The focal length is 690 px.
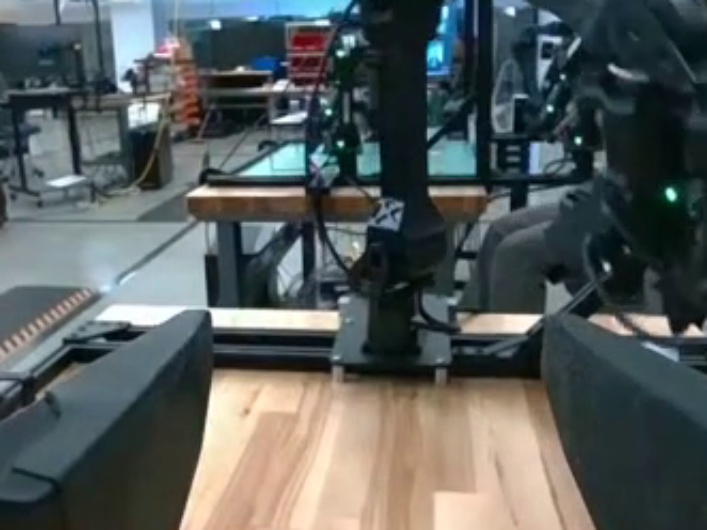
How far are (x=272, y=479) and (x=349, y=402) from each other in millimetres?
143

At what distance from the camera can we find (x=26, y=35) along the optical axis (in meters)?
4.91

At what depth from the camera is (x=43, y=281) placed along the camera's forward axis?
11.599 feet

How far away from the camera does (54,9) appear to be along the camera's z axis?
4955mm

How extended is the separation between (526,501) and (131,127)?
5.15m

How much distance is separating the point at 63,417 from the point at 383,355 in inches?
27.11

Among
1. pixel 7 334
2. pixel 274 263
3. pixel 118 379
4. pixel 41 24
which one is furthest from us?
pixel 41 24

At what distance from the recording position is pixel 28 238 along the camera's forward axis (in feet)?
14.28

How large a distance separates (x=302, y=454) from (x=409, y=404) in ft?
0.43

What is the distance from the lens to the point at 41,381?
734mm

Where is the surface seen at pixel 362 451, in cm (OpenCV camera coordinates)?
(0.7, 16.3, 61.5)

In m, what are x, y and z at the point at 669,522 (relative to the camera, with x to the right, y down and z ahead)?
(0.035, 0.028, 0.078)

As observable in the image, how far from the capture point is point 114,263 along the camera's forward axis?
3.81m

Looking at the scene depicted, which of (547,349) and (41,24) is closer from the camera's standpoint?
(547,349)

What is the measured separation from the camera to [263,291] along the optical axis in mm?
2174

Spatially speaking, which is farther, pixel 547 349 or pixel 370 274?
pixel 370 274

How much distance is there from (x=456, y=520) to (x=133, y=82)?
516.2 centimetres

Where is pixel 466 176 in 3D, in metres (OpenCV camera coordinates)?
(0.249, -0.197, 1.537)

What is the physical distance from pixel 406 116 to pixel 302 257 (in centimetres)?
191.8

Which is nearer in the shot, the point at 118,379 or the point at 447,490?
the point at 118,379

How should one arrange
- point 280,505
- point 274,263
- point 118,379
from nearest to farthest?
point 118,379 → point 280,505 → point 274,263

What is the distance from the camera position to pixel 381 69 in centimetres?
68.1

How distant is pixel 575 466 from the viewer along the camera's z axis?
0.10 metres
